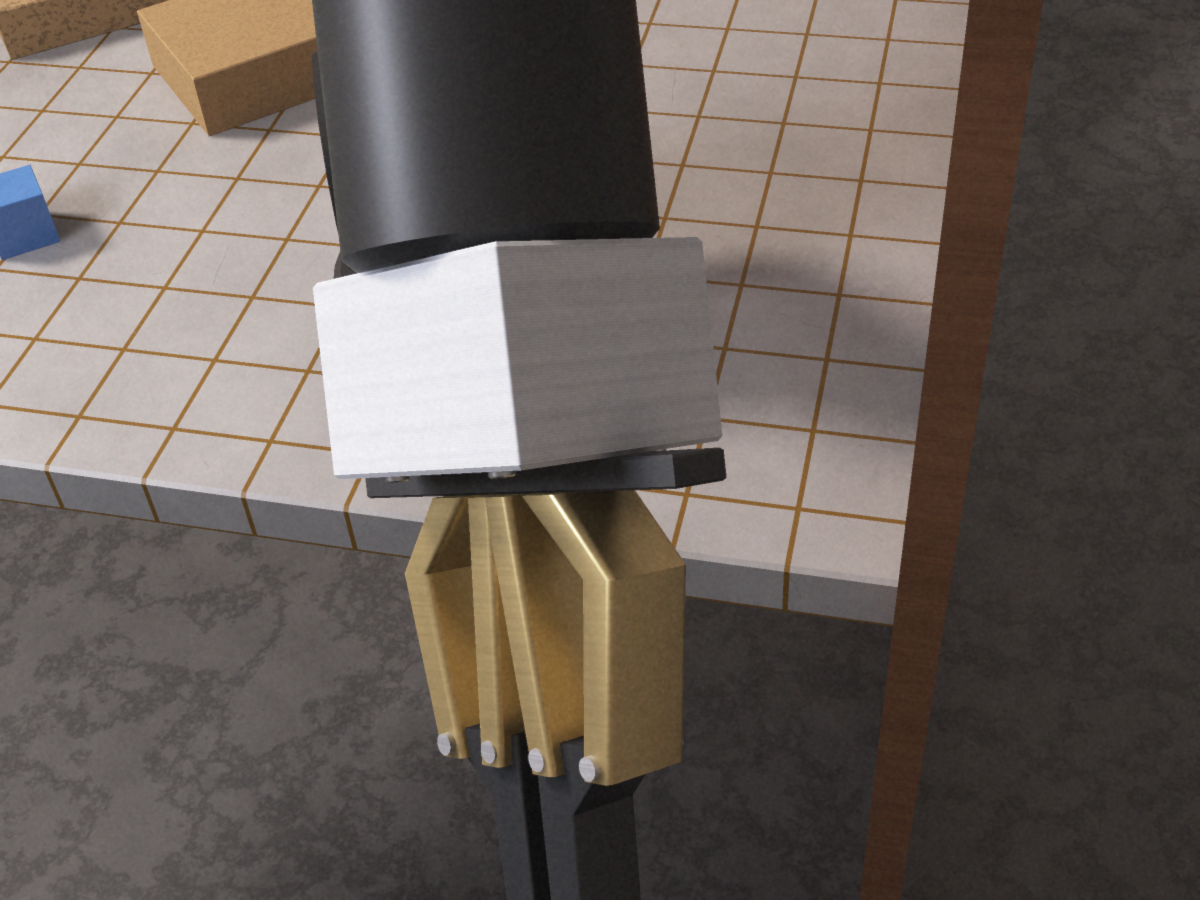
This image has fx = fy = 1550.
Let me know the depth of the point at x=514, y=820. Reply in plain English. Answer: From the viewpoint of this photo, the point at x=514, y=820 is 31.1cm away.
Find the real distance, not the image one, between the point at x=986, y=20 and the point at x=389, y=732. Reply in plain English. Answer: The distance from the point at x=986, y=20 to the point at x=389, y=732 is 134.4cm.
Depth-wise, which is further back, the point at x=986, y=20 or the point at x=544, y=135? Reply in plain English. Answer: Of the point at x=986, y=20 and the point at x=544, y=135, the more distant from the viewpoint is the point at x=986, y=20.
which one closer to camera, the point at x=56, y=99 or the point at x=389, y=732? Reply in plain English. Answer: In this photo, of the point at x=56, y=99 and the point at x=389, y=732, the one closer to the camera is the point at x=56, y=99.
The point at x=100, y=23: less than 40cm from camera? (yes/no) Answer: no
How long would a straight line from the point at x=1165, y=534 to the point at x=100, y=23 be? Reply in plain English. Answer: The segment joining the point at x=1165, y=534 and the point at x=100, y=23 has a length of 132.7cm.
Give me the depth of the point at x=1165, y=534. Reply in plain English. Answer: Measured from the camera, the point at x=1165, y=534 is 180.4cm away.
